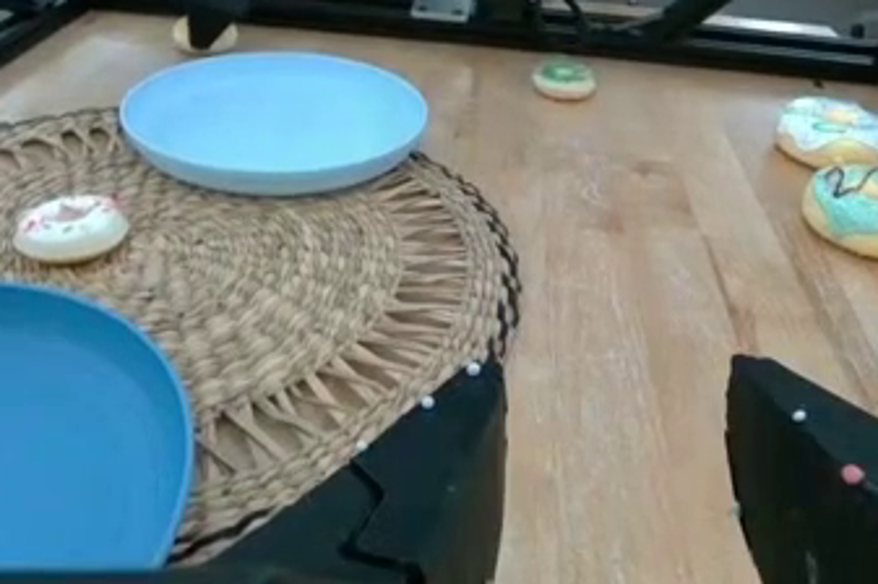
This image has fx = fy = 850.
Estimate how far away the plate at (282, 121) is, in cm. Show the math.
Real size: about 17.9 cm
Edges: (121, 123), (425, 123)
Size in pixels = 425 - 121 = 304 px
Depth = focal length * real size / size in pixels = 850 * 17.9 / 304 = 50.0 cm
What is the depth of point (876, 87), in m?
0.761
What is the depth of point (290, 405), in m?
0.337
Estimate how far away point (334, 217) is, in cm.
46.4
